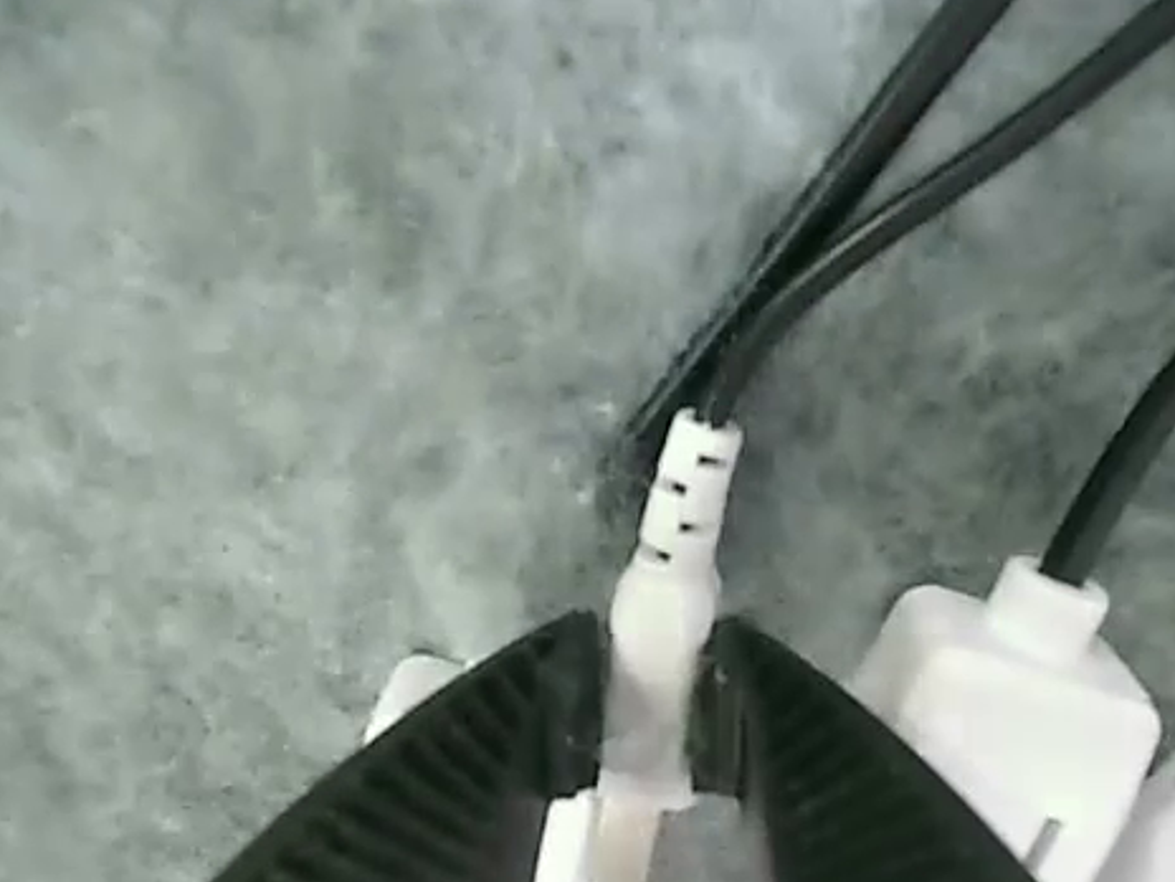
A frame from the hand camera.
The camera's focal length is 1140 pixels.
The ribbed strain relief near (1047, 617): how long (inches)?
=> 0.4 in
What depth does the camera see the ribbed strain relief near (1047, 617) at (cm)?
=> 11.9 cm
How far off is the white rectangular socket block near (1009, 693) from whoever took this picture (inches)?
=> 4.6 in
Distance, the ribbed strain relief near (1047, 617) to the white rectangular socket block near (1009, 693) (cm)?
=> 0.9 cm
